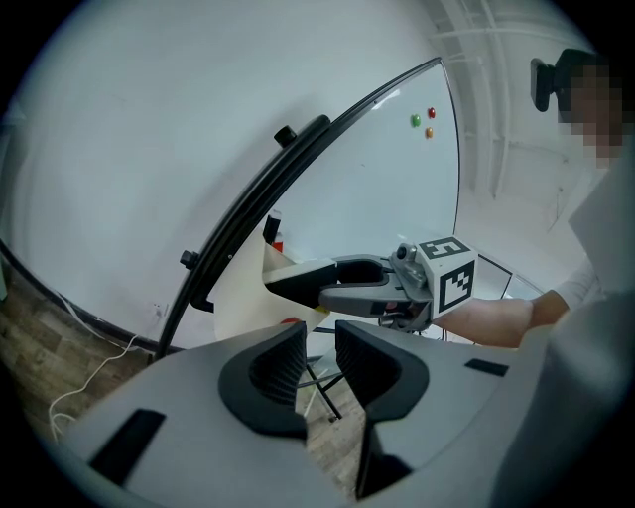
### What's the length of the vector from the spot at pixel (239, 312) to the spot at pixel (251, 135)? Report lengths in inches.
7.6 in

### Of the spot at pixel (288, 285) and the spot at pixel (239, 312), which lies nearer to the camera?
The spot at pixel (239, 312)

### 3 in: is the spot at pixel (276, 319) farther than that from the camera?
Yes

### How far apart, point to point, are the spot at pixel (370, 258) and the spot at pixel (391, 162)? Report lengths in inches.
8.2 in

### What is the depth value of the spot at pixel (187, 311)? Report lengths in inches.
7.4 in

